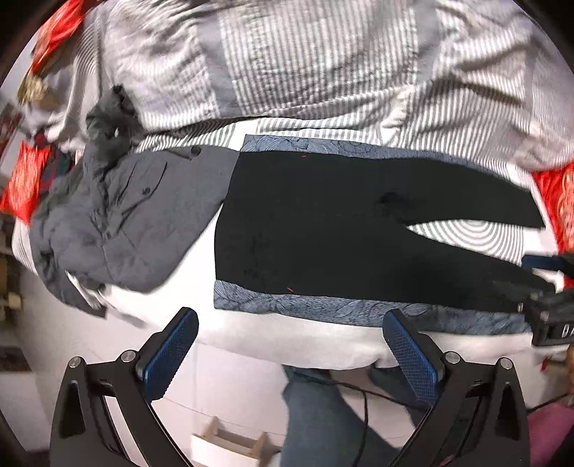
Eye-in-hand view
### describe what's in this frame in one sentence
A black top with blue-grey patterned edges is spread out on a bed next to a dark grey jacket and striped bedding, with gripper jaws in the foreground and someone's legs at the bottom.

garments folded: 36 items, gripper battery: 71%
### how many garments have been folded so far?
36 items

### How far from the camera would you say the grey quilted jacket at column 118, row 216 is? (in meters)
Somewhere near 0.417 m.

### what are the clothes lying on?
They're on a bed with white and striped bedding.

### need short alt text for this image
Wrist-camera view of a dark garment laid flat on a bed beside a grey jacket.

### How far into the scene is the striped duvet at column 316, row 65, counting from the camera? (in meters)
Roughly 0.343 m from the viewpoint.

